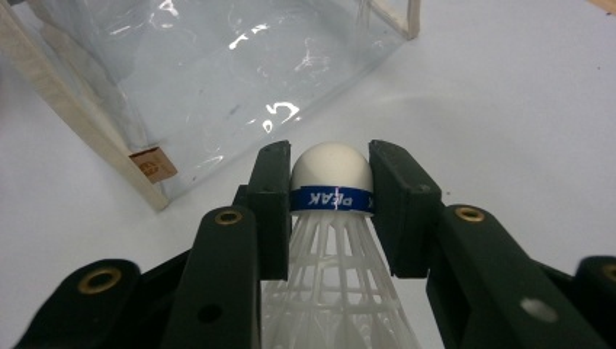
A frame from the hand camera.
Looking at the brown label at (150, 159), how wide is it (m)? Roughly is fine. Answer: 0.02m
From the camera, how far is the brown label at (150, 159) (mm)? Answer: 188mm
